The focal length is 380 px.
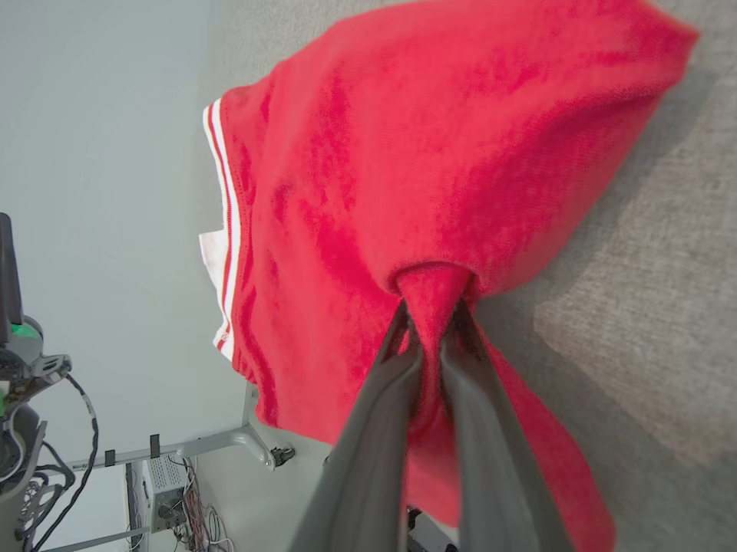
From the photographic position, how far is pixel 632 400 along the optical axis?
82mm

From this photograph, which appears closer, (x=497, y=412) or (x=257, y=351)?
(x=497, y=412)

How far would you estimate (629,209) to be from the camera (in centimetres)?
8.0

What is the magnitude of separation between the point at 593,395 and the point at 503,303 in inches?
1.33

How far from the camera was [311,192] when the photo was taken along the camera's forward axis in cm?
14.3

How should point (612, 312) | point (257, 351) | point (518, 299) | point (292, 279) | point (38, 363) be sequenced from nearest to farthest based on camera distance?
point (612, 312)
point (518, 299)
point (292, 279)
point (257, 351)
point (38, 363)

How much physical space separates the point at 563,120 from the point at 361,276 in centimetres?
8.0

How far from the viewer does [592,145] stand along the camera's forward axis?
75 millimetres

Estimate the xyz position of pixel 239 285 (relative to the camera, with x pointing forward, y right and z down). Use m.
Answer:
(0.211, -0.068, 0.005)

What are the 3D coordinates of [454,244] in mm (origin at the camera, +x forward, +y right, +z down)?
(89, 20, -7)

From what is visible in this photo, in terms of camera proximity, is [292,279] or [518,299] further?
[292,279]

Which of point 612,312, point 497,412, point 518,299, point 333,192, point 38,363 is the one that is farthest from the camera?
point 38,363

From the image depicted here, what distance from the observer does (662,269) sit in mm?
75

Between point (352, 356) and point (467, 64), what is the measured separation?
9.8 cm

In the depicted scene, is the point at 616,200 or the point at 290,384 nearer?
the point at 616,200

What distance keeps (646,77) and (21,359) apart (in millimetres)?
359

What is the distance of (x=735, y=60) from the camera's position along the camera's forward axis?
0.063 meters

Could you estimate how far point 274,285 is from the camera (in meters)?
0.185

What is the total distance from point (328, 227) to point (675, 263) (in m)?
0.106

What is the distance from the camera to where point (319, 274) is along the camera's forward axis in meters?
0.144

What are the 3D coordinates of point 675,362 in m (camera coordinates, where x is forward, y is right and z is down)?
(0.074, 0.066, 0.019)

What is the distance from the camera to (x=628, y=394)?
8.2 cm

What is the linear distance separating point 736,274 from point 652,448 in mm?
43
